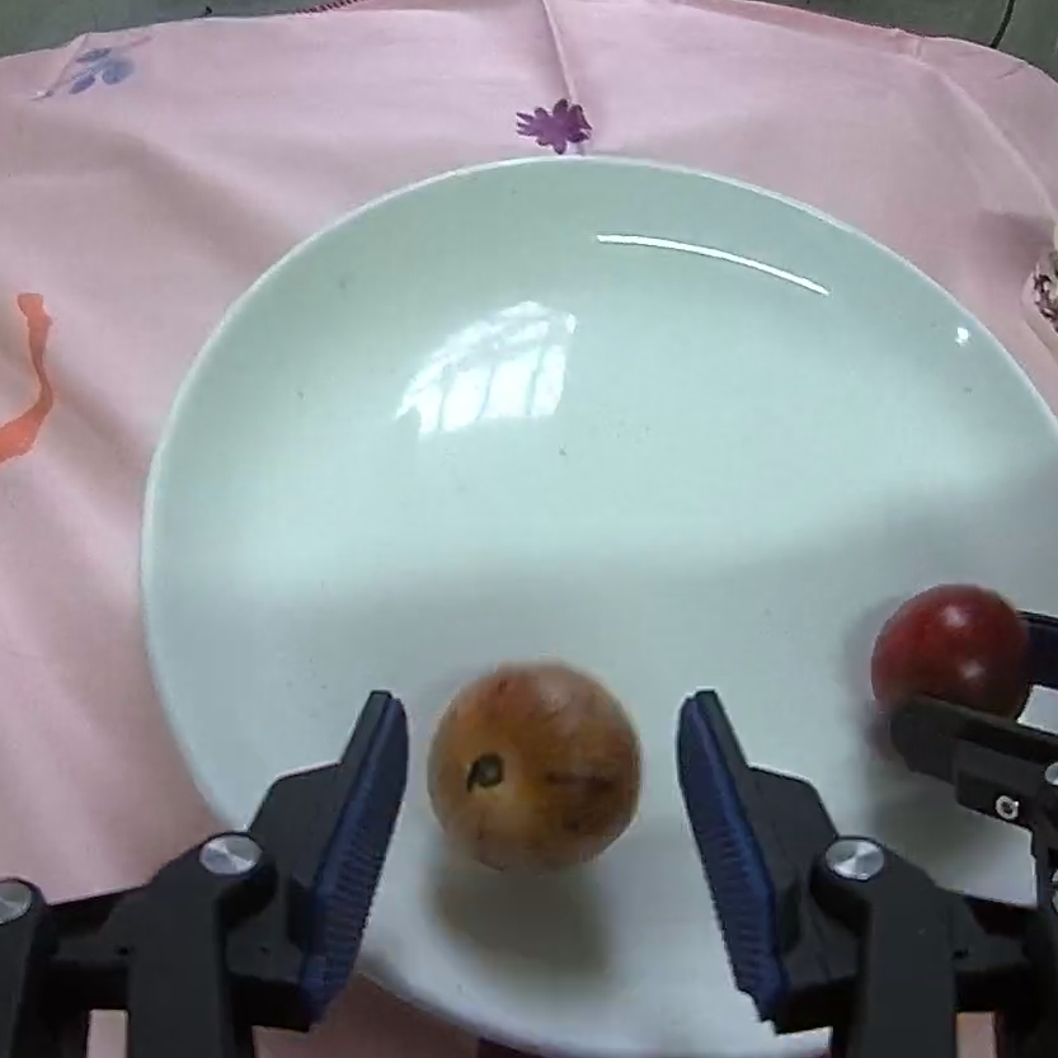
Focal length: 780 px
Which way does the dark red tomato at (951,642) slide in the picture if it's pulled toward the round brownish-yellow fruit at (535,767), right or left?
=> left
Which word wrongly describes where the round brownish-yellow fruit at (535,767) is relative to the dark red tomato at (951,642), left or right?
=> right
